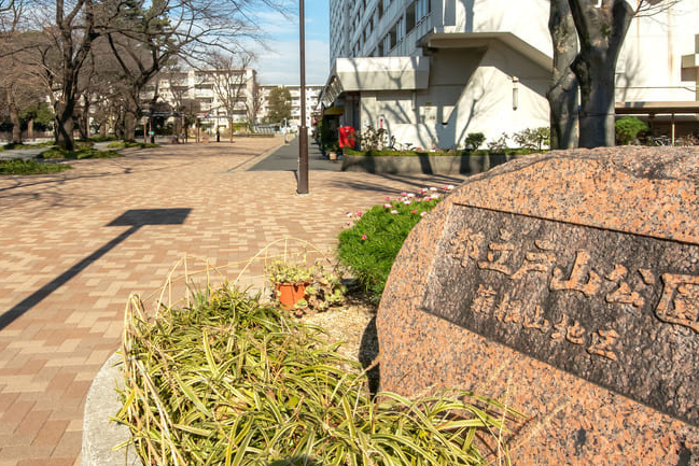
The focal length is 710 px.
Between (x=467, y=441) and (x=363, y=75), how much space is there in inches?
1020

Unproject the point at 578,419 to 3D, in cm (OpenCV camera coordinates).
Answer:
(71, 58, 224)

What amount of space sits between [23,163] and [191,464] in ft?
75.9

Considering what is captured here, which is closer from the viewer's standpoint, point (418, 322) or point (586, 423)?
point (586, 423)

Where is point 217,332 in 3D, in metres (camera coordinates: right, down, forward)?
(-0.62, 0.46, 3.23)

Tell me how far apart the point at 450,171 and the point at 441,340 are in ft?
66.0

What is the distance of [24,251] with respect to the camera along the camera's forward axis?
29.1ft

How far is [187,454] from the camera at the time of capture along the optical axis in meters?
2.37

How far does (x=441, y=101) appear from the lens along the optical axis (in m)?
28.5

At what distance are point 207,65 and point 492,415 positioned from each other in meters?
26.7

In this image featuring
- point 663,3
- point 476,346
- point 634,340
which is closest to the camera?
point 634,340

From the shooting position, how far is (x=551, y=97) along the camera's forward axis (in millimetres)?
13124

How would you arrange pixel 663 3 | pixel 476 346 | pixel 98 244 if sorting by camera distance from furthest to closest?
1. pixel 663 3
2. pixel 98 244
3. pixel 476 346

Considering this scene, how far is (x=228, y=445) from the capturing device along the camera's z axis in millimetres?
2254

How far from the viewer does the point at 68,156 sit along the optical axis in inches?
1184

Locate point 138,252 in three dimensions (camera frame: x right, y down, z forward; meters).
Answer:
(-2.66, 0.24, 8.73)

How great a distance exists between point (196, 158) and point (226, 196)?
17.4 metres

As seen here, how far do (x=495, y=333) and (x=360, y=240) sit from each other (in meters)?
3.10

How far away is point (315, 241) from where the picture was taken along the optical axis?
372 inches

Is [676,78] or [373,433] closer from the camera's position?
[373,433]

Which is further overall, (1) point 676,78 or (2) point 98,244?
(1) point 676,78

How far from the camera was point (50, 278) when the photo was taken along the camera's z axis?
7.34m

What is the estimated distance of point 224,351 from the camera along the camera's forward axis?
9.78 feet
